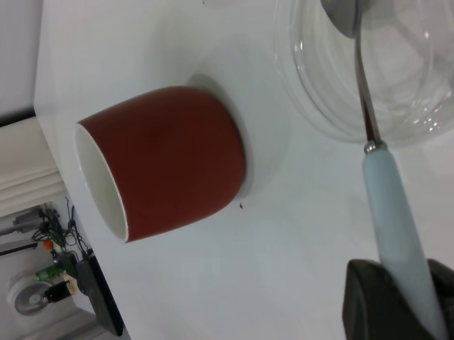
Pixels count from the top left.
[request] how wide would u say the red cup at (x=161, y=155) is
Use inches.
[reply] roughly 4 inches
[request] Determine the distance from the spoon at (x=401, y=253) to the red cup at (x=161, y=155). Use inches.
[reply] roughly 6 inches
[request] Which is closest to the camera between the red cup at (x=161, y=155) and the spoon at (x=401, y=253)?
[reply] the spoon
